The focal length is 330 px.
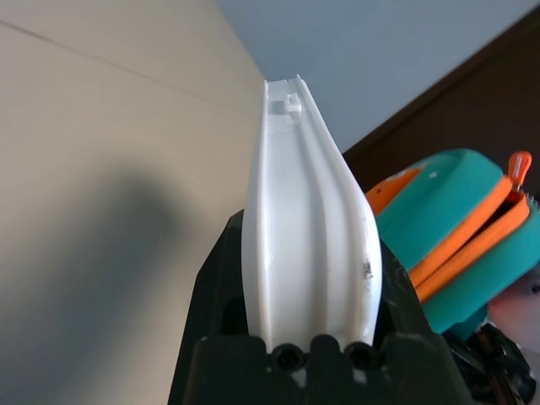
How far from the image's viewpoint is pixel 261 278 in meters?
0.079

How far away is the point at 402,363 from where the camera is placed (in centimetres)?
6.2

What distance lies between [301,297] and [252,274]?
13mm

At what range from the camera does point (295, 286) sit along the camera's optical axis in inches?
3.15

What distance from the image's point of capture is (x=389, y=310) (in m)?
0.077

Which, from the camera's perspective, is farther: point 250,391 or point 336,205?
point 336,205

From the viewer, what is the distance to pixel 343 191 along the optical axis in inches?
3.60

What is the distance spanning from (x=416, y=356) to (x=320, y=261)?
2.9 centimetres

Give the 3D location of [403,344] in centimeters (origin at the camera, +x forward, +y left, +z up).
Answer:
(6.5, -2.6, -2.8)

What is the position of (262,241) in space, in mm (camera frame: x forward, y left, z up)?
(83, 2, -9)

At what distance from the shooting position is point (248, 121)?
660 mm

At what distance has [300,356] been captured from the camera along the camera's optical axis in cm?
6.4

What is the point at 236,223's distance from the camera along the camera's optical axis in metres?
0.103

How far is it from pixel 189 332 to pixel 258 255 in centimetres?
2.4

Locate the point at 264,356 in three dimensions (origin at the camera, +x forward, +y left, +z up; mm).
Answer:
(65, 1, -30)

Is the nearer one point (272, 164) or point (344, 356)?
point (344, 356)

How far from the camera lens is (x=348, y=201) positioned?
89mm
